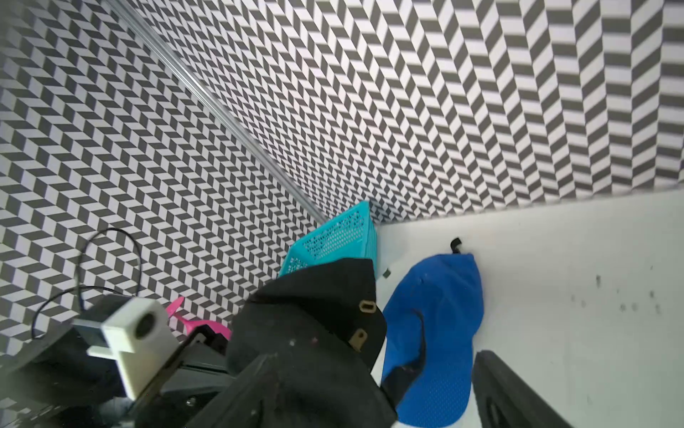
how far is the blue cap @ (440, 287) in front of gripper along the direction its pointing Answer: Approximately 28.0 centimetres.
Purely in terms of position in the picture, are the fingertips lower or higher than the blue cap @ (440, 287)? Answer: In the picture, the fingertips appear lower than the blue cap @ (440, 287).
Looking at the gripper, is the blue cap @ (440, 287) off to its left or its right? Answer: Going by the photo, right.
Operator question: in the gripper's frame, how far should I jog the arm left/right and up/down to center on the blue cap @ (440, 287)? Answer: Move 15.7 centimetres to the right and 21.1 centimetres down.
